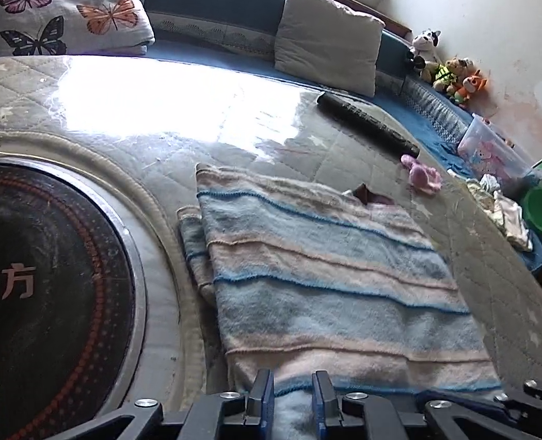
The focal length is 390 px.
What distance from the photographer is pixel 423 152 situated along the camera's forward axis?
582 millimetres

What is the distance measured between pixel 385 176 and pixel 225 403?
1.298 feet

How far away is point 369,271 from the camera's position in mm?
249

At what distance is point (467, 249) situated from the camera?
40.0 centimetres

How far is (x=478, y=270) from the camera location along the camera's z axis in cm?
37.5

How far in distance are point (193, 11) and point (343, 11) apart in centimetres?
73.6

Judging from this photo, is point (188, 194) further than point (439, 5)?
No

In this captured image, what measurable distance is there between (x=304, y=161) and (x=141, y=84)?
19.8 cm

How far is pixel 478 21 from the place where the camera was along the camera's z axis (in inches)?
75.14

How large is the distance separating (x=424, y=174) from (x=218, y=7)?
152.9 centimetres

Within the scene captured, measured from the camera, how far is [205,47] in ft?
5.281

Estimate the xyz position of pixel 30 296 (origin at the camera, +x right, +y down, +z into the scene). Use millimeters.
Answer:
(-131, 35, 176)

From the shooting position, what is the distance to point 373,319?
214 mm

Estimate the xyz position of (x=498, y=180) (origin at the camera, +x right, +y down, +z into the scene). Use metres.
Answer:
(1.074, -0.228, 1.601)

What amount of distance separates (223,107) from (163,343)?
29.6 centimetres

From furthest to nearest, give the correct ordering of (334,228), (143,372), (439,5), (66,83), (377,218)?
(439,5) → (66,83) → (377,218) → (334,228) → (143,372)

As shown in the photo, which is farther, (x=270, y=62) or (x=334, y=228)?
(x=270, y=62)

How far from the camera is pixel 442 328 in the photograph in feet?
0.813

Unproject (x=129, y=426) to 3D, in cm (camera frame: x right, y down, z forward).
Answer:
(-3.4, 4.6, 7.5)

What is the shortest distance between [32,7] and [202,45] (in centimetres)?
80.6

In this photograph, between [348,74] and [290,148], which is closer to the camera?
[290,148]

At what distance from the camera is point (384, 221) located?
311mm

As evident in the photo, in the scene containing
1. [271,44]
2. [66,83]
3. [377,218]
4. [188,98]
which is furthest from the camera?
[271,44]
